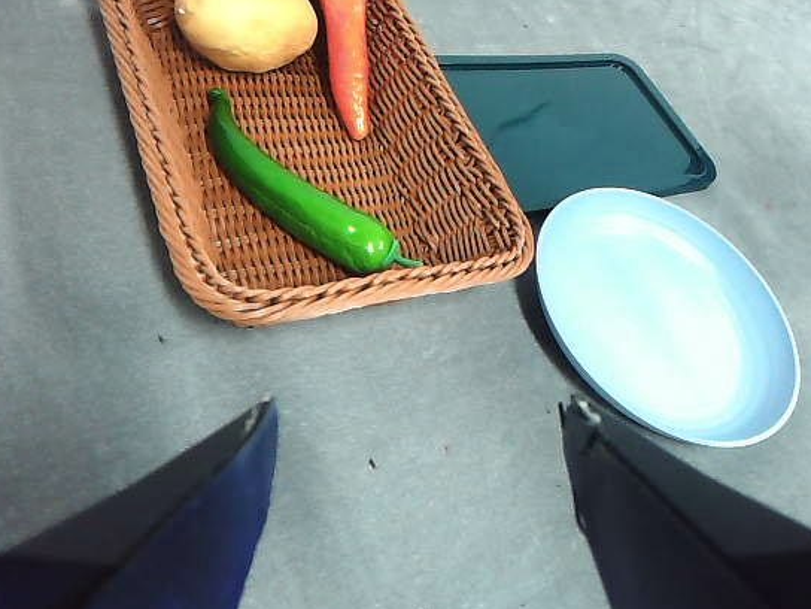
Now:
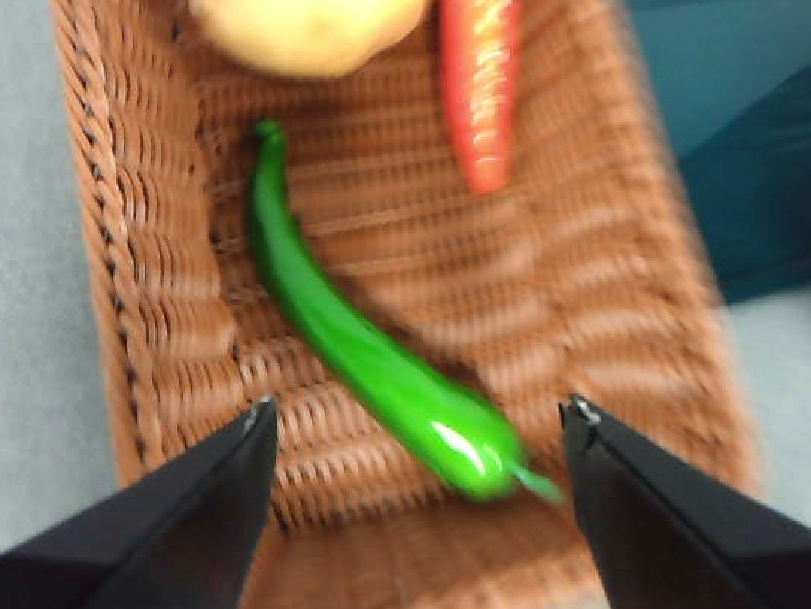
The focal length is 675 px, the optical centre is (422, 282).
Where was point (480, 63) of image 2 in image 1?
[353, 64]
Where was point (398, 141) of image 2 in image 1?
[303, 113]
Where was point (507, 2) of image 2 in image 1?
[367, 32]
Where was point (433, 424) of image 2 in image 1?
[349, 225]
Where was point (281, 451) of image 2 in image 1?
[242, 267]
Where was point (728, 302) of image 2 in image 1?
hidden
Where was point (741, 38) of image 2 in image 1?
[505, 88]
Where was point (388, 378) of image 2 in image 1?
[317, 205]
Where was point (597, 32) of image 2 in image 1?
[419, 46]
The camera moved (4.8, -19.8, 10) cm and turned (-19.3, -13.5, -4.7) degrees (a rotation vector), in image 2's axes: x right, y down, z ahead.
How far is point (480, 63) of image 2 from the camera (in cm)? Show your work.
Match in image 1: (353, 64)
Lens distortion: small
Without the rotation = (353, 64) rotated by (19.3, 13.5, 4.7) degrees = (549, -233)
Disparity in y = -233 - 63 = -296 px
Pixels from centre = -233 - 282 = -515 px
Depth = (focal length * move down - pixels from centre * move ahead) / disparity = (675 * (-19.8) - (-515) * 10) / (-296) = (-13365 - (-5150)) / (-296) = -8215 / (-296) = 27.8 cm
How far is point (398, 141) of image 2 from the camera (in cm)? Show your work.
Match in image 1: (303, 113)
Lens distortion: small
Without the rotation = (303, 113) rotated by (19.3, 13.5, 4.7) degrees = (485, -163)
Disparity in y = -163 - 141 = -304 px
Pixels from centre = -163 - 282 = -445 px
Depth = (focal length * move down - pixels from centre * move ahead) / disparity = (675 * (-19.8) - (-445) * 10) / (-304) = (-13365 - (-4450)) / (-304) = -8915 / (-304) = 29.3 cm
